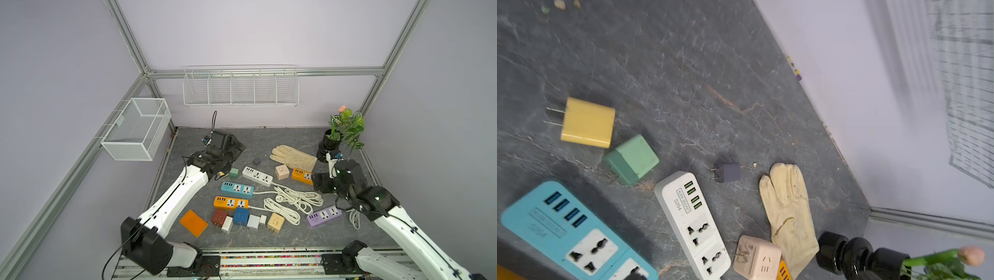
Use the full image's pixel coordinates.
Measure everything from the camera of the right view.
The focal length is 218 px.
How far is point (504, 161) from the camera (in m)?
0.207
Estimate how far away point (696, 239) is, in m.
0.308
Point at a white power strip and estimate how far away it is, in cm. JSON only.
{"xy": [693, 225], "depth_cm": 30.1}
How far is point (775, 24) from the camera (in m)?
0.448
